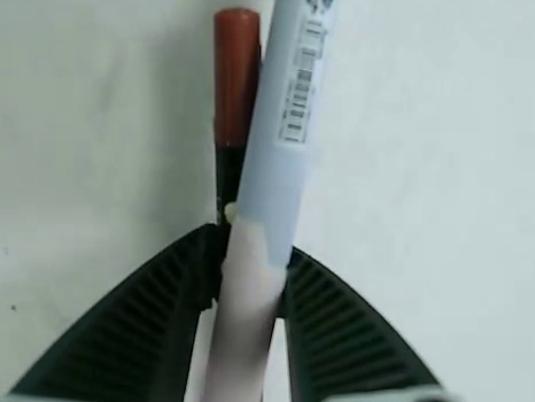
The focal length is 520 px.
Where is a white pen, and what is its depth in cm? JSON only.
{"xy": [286, 84], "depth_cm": 10.3}
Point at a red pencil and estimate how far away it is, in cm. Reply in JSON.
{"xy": [237, 62], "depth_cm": 11.0}
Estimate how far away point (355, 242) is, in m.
0.149
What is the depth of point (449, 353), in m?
0.161
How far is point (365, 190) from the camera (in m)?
0.146
